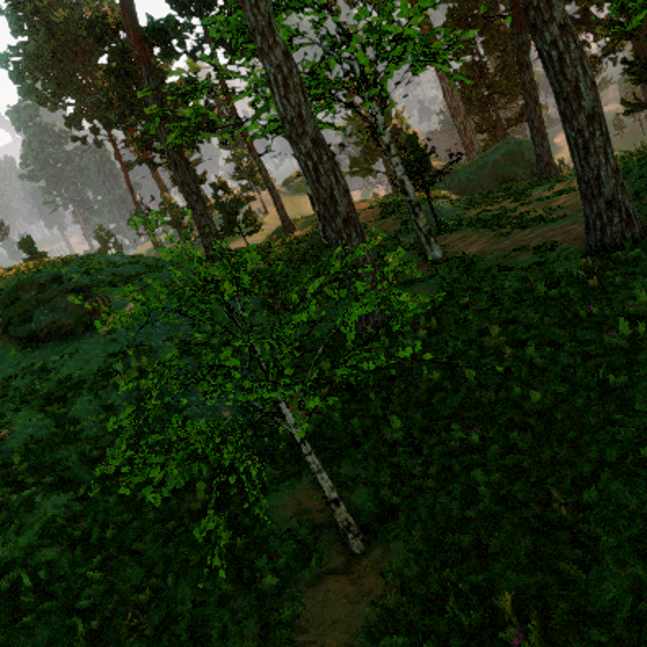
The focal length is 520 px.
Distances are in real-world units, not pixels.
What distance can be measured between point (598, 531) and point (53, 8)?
211 ft

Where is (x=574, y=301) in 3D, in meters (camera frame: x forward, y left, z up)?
(11.99, -5.56, 0.54)

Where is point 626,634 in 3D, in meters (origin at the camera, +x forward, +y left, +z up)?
(5.62, -2.99, -3.07)

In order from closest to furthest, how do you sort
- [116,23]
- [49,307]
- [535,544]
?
[535,544] → [49,307] → [116,23]

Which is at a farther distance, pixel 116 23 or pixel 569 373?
pixel 116 23

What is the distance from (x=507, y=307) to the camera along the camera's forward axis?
12995mm

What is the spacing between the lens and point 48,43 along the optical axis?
52972mm

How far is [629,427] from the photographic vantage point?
818cm

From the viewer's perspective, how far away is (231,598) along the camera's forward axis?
7610mm

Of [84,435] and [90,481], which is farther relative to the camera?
[84,435]

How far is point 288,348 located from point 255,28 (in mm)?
9912

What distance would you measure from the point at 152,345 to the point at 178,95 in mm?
23482

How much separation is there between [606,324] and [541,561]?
536cm

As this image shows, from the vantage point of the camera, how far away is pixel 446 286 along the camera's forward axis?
15.8m

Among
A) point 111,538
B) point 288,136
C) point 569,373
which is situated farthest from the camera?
point 288,136

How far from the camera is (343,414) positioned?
456 inches

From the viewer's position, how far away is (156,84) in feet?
74.3

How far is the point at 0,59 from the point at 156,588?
195 feet

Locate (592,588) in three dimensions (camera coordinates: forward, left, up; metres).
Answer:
(6.17, -2.94, -2.90)

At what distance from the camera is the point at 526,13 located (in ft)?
39.2

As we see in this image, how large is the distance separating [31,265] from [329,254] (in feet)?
50.0

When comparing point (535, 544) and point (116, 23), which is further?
point (116, 23)

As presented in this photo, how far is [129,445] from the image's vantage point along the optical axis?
11851 millimetres
